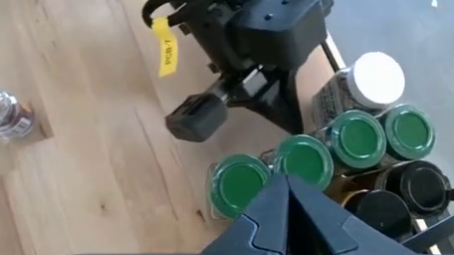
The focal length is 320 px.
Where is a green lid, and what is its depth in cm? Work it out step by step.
Position in the image: (304, 156)
Edge pixels: (277, 148), (333, 169)
Size in the image = √((333 − 277)² + (169 − 148)²) = 60 px
True size ≈ 4.3 cm
Distance from the camera = focal length × true size / size in the image = 320 × 4.3 / 60 = 22.9 cm
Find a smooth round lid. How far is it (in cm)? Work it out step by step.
Position in the image: (356, 135)
Edge pixels: (358, 111), (358, 168)
Size in the image = 168 − 111 = 57 px
True size ≈ 4.4 cm
Distance from the camera = focal length × true size / size in the image = 320 × 4.4 / 57 = 24.7 cm
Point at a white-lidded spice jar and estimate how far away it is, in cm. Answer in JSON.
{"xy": [365, 86], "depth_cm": 25.2}
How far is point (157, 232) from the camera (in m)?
0.339
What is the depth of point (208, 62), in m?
0.349
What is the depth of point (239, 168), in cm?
21.9
